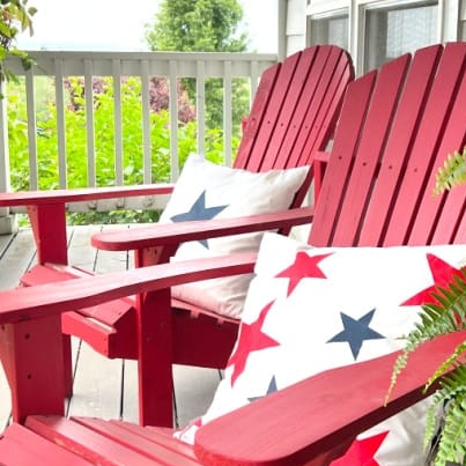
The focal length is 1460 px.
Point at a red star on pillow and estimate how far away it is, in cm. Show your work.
Location: (250, 342)
Edges: (231, 384), (273, 302)
Size in pixels = √((273 − 231)² + (384 − 302)²) = 92 px
Physical size ≈ 14.9 cm
Depth = focal length × physical size ÷ size in pixels = 1460 × 14.9 ÷ 92 = 236.5 cm
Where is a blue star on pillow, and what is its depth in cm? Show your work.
Location: (356, 332)
Edges: (328, 342), (375, 312)
Size in pixels = √((375 − 328)² + (342 − 312)²) = 56 px
Physical size ≈ 8.5 cm
Depth = focal length × physical size ÷ size in pixels = 1460 × 8.5 ÷ 56 = 221.6 cm
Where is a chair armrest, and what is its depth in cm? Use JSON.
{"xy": [318, 414], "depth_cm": 184.8}
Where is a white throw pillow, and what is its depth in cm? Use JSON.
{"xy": [332, 335], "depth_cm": 226.9}
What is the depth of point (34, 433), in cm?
230.8
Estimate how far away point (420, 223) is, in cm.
274.4
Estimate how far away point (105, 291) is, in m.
2.423
